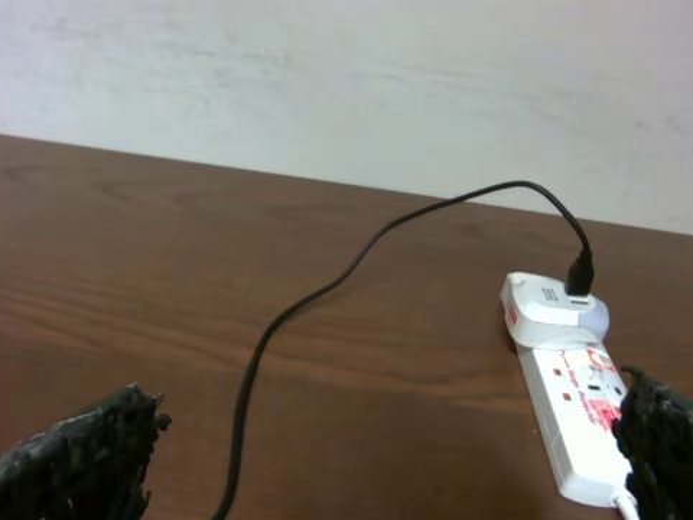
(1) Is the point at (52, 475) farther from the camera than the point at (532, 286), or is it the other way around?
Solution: point at (532, 286)
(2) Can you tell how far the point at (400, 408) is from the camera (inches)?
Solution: 12.0
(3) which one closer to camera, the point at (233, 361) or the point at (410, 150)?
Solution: point at (233, 361)
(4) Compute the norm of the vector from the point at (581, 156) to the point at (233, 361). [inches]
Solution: 19.2
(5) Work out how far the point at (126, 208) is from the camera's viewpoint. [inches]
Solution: 19.9
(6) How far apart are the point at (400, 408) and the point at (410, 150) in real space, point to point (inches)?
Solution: 14.8
